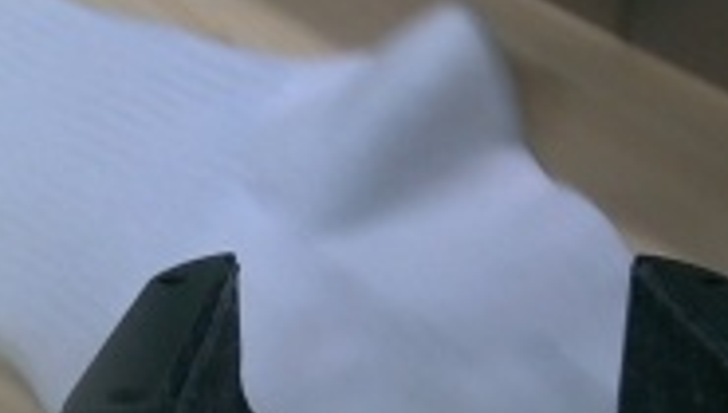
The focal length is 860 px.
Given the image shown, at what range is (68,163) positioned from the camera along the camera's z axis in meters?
0.161

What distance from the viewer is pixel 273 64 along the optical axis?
0.167 m

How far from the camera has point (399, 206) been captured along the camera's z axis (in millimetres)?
140

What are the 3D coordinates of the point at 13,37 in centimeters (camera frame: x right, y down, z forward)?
(-7.4, -3.5, 18.2)

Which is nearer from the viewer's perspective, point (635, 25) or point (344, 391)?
point (344, 391)

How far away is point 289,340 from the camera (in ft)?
0.426

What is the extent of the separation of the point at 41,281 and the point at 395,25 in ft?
0.267

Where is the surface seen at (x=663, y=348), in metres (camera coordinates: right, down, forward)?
(0.030, 0.014, 0.085)

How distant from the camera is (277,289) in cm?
13.4

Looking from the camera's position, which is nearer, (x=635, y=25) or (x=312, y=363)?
(x=312, y=363)

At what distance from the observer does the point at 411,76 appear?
0.139 meters

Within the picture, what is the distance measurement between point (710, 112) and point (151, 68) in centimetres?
10.5

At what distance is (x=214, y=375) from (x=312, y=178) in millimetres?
62

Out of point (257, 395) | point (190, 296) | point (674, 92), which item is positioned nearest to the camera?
point (190, 296)

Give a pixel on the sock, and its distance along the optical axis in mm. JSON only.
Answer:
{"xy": [375, 285], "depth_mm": 134}

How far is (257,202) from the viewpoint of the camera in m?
0.144

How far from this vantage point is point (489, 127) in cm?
14.3

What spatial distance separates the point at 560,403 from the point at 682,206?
40 millimetres
